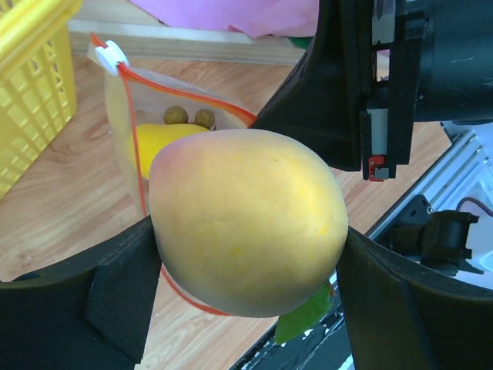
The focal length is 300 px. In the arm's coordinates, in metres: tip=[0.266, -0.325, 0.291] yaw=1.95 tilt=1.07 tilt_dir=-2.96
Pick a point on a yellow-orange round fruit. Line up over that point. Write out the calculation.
Yellow-orange round fruit: at (249, 213)
Spot straight below the gripper: (249, 225)
Offset right in the image ≈ -0.015 m
Offset up in the image ≈ 0.002 m
Image right, in the arm's axes = (cos(yaw), sin(yaw)) = (cos(1.95), sin(1.95)) = (-0.370, 0.929)
Image up, in the arm's axes = (-sin(yaw), cos(yaw)) = (-0.929, -0.370)
Move = offset right · image right + offset up · image up = -0.015 · (-0.370, 0.929) + 0.002 · (-0.929, -0.370) = (0.004, -0.015) m
New position = tip + move = (0.266, -0.325) + (0.004, -0.015) = (0.270, -0.340) m
Distance to move = √(0.004² + (-0.015)²) = 0.016 m
Lined up to begin with (within 0.02 m)? 0.016 < 0.02, so yes
